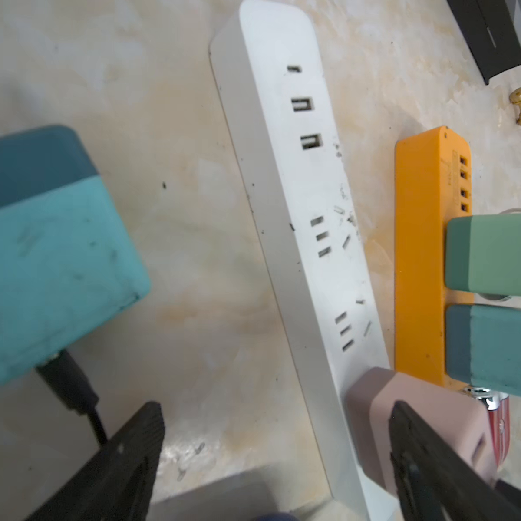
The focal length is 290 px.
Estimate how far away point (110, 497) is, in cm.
6.8
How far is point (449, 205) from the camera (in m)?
0.186
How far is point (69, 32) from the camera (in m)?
0.092
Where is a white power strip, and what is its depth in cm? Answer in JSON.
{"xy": [265, 47], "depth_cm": 10.9}
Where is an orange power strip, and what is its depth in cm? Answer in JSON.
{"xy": [433, 172], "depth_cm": 18.4}
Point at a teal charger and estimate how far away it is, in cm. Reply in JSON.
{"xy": [499, 348], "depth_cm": 15.2}
